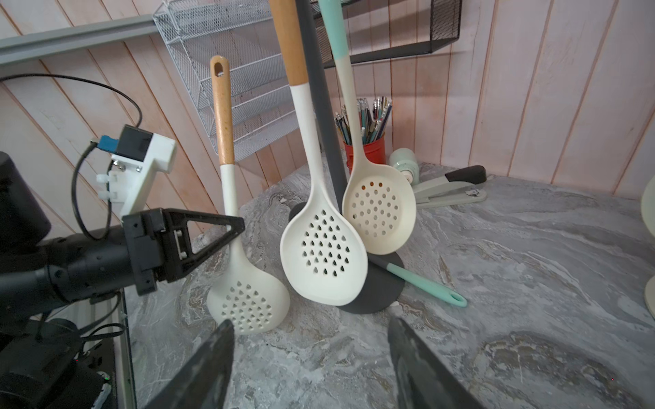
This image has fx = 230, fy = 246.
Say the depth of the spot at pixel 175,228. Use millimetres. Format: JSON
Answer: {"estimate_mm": 221}
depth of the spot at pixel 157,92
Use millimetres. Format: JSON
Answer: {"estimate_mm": 548}
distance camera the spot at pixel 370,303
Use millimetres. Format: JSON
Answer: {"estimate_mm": 338}
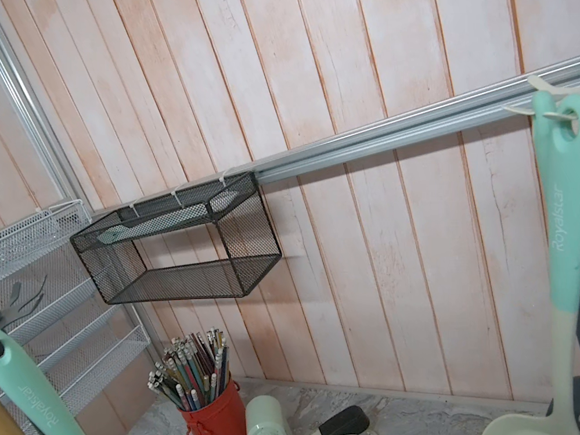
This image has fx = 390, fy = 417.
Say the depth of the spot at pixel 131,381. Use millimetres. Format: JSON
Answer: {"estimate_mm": 797}
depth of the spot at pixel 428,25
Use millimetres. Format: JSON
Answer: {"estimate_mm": 453}
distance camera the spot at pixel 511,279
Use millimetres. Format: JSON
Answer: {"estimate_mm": 505}
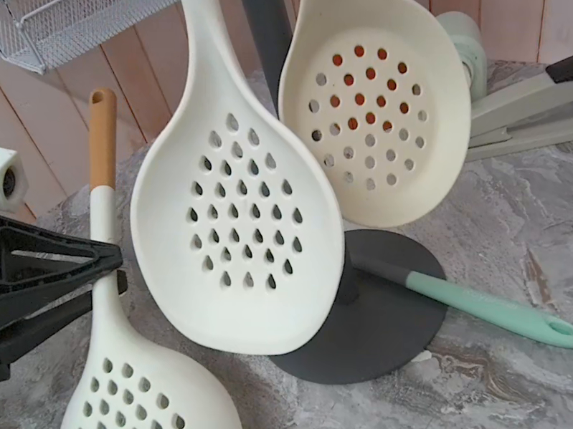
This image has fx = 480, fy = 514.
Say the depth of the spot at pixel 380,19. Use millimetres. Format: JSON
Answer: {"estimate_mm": 246}
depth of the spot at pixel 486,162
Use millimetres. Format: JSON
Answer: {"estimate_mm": 427}
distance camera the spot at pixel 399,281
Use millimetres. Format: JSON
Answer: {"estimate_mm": 328}
